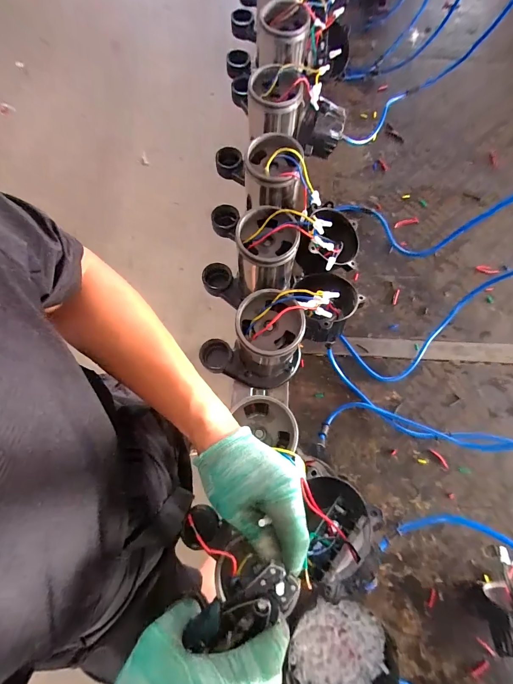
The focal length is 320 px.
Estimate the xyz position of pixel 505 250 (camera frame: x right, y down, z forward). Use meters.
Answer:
(0.509, -0.187, 0.655)

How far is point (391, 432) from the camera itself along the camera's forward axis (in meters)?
0.552

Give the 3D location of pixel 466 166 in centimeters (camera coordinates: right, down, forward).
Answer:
(45.2, -37.9, 69.2)

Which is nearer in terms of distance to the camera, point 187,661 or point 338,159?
point 187,661

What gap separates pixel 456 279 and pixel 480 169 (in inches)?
10.19

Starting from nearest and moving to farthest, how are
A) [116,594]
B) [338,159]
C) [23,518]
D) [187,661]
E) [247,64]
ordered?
1. [23,518]
2. [187,661]
3. [116,594]
4. [338,159]
5. [247,64]

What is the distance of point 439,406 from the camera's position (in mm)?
568

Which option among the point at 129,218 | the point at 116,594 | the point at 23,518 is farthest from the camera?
the point at 129,218

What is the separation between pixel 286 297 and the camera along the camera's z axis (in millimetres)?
422

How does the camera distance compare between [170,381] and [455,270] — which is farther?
[455,270]

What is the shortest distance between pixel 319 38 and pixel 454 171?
1.253 feet

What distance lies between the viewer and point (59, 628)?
0.873 ft

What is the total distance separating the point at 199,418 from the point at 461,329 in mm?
548

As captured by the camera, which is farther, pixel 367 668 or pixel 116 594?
pixel 367 668

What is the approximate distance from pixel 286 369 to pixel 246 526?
0.283 m

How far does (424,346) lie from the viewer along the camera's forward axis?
0.573 metres

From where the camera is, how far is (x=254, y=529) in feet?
0.932

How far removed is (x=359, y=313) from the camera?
613 millimetres

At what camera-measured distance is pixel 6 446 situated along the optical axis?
0.646ft

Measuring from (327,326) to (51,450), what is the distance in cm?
33.3

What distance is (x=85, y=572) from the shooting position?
0.280 metres

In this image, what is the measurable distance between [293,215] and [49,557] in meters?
0.455

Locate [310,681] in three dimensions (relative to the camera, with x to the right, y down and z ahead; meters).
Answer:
(0.074, 0.466, 0.441)
